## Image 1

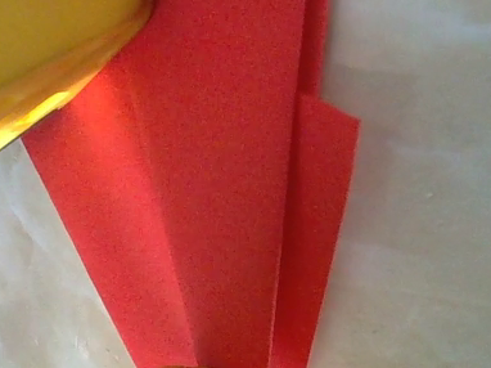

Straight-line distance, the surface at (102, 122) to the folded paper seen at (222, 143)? 2.8 cm
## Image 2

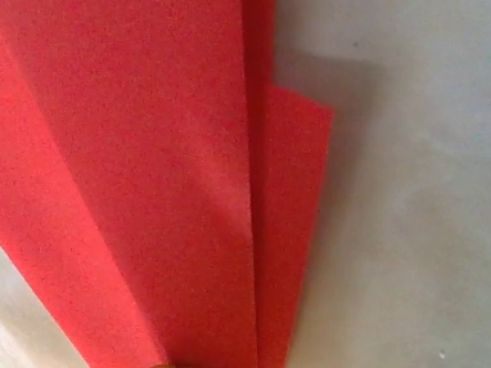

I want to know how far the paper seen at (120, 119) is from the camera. 7.2 cm
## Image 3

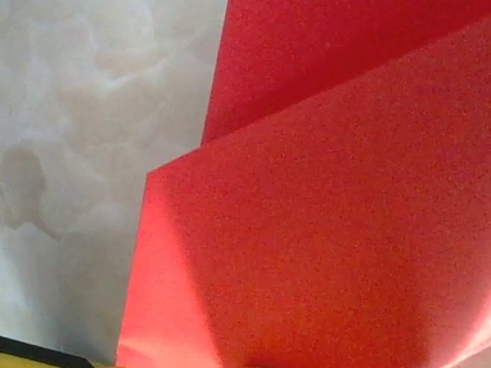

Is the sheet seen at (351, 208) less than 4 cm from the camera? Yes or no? No
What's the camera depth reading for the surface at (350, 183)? 6.7 cm
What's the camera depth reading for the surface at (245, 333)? 8.4 cm
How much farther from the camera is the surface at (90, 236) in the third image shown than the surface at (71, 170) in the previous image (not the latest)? 4.7 cm
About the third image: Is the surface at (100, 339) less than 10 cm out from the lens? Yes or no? No
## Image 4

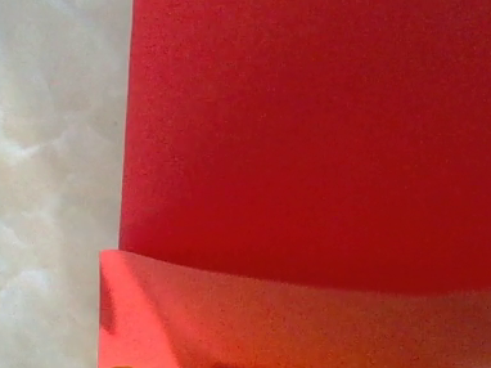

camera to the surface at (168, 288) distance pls 8.5 cm
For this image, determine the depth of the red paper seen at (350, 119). 6.3 cm
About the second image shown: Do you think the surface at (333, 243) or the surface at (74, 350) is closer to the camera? The surface at (333, 243)
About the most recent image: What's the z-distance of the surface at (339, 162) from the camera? 6.5 cm
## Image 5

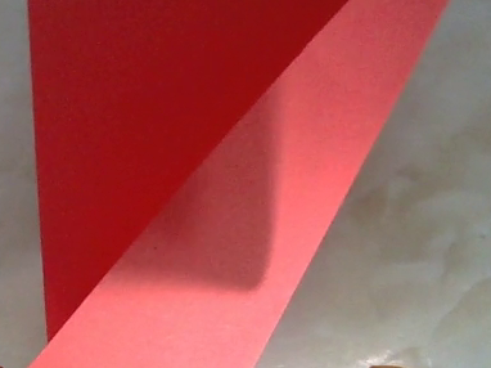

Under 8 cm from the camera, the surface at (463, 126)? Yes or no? No
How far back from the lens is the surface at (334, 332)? 12.6 cm
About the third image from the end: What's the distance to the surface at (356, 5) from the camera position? 6.5 cm
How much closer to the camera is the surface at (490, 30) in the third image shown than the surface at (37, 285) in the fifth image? 6.5 cm
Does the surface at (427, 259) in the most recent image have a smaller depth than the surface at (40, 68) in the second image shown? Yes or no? No
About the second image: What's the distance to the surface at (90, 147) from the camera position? 7.7 cm
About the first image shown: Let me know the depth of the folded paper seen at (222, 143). 7.6 cm
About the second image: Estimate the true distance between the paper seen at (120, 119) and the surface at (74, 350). 5.8 cm
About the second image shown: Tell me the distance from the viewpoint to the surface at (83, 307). 9.5 cm
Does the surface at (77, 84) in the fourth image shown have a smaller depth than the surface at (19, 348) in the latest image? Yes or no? Yes
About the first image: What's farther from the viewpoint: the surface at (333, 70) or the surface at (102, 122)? The surface at (102, 122)
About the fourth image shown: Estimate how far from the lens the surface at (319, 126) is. 6.5 cm
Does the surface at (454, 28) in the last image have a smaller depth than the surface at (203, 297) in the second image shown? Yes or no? No
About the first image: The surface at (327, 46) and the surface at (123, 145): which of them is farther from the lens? The surface at (123, 145)
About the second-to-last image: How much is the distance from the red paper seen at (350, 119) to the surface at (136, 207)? 4.0 cm
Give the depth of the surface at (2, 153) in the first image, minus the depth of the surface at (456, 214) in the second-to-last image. 6.7 cm
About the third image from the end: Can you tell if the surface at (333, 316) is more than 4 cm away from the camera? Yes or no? Yes
